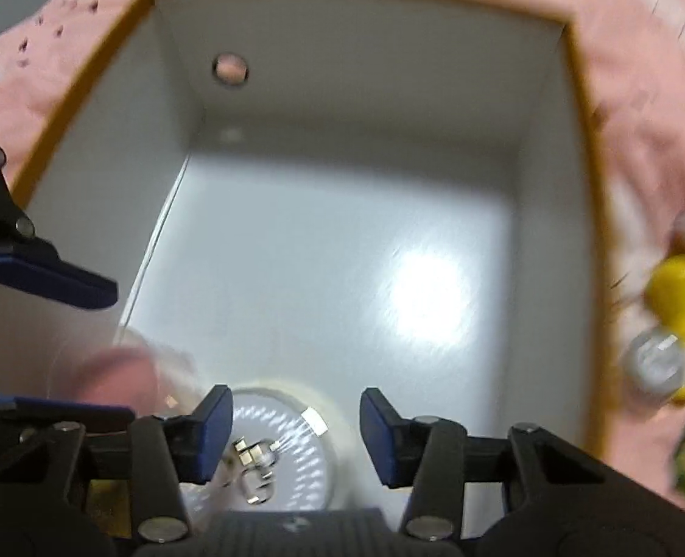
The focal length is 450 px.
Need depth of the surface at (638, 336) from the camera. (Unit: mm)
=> 223 mm, roughly.
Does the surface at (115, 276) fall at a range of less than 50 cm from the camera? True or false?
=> true
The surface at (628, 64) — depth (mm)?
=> It's 322 mm away.
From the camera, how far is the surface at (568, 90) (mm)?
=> It's roughly 172 mm from the lens.
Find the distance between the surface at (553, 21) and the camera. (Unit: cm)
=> It's about 16.9 cm away.
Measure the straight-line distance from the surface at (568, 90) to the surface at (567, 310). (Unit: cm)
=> Just about 9.7 cm.
